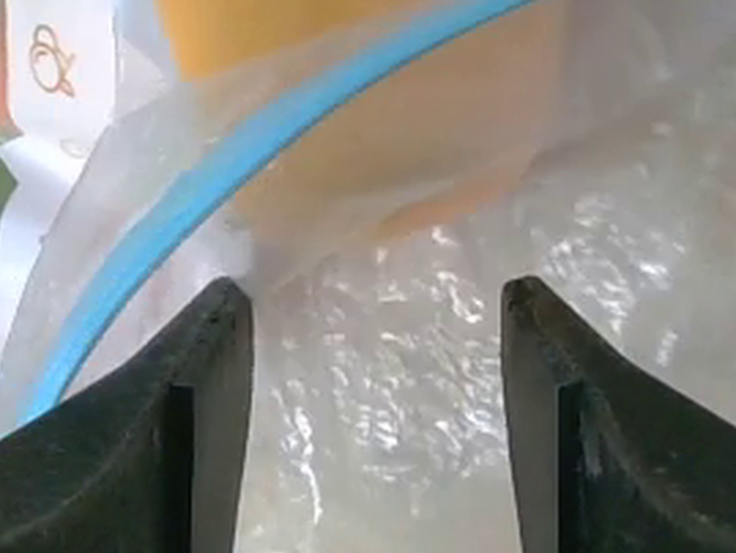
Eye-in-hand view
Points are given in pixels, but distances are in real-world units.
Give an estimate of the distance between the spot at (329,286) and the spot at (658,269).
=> 0.077 m
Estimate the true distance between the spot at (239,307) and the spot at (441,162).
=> 0.075 m
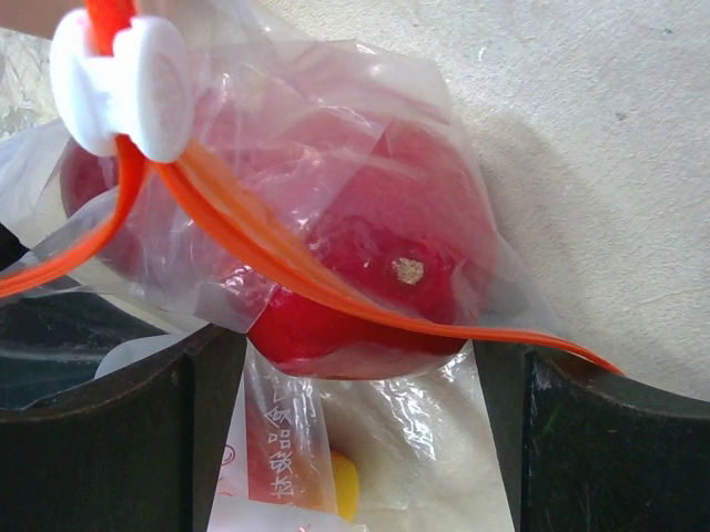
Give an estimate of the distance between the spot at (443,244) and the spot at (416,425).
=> 0.091 m
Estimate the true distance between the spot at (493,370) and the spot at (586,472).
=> 0.052 m
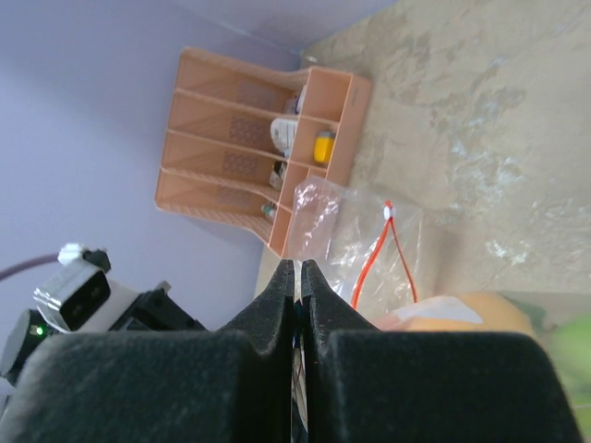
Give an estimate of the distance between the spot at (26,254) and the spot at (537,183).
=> 0.897 m
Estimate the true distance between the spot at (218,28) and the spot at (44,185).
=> 0.507 m
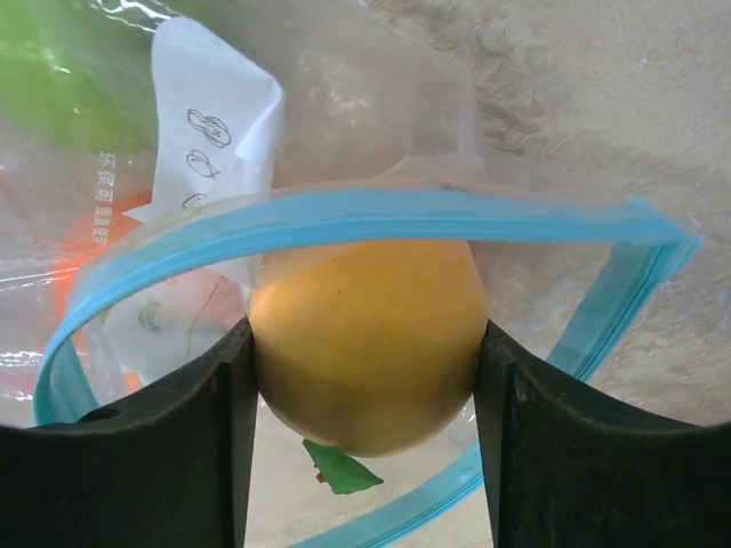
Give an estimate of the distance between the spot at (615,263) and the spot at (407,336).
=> 0.097 m
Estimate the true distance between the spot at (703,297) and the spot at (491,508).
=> 0.112 m
